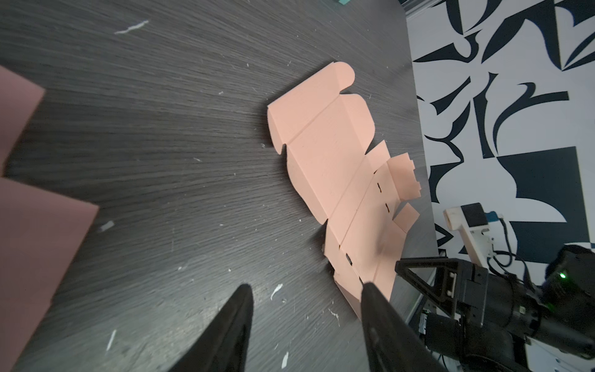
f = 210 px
What distance is the spot at pixel [300, 279] from the camera at? Reply in plain English. Answer: The camera sees the spot at pixel [300, 279] at a depth of 215 millimeters.
Given the spot at pixel [271, 307] and the spot at pixel [527, 289], return the one closer to the camera. Reply in plain English. Answer: Of the spot at pixel [271, 307] and the spot at pixel [527, 289], nearest the camera position is the spot at pixel [271, 307].
Depth estimate for the spot at pixel [161, 64], please. Reply in plain English. Answer: The z-distance from the camera to the spot at pixel [161, 64] is 143 millimeters.
